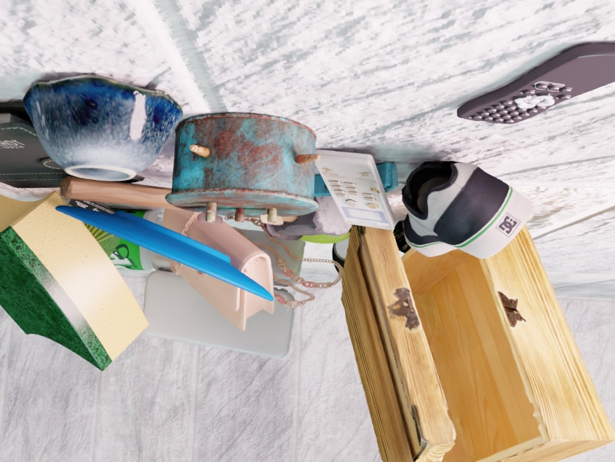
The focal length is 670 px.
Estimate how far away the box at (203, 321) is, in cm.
89.9
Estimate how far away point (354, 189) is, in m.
0.61
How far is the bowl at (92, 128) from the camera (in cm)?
46.8
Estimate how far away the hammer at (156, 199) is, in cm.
68.8
